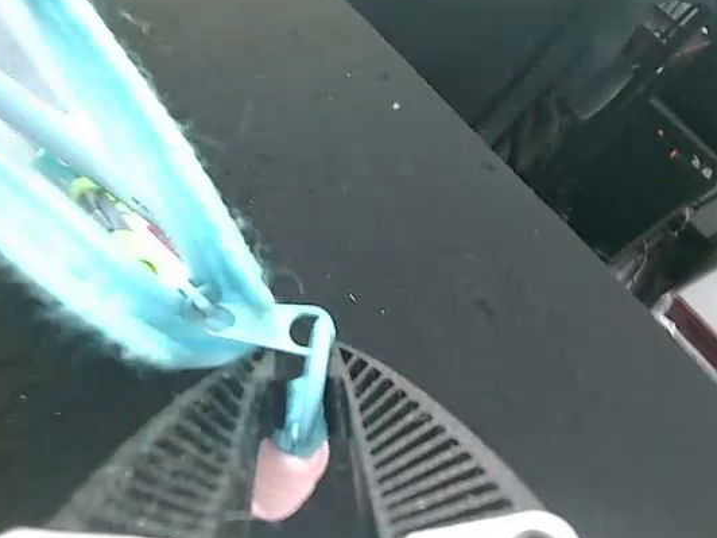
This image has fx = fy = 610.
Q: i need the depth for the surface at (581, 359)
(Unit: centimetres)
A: 37.0 cm
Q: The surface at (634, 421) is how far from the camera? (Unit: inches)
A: 14.2 in
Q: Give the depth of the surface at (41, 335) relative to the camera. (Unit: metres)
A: 0.244 m
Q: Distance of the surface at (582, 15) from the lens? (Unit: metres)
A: 0.602 m
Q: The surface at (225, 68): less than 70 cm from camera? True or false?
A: true
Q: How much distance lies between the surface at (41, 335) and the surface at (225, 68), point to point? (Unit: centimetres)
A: 20.2 cm
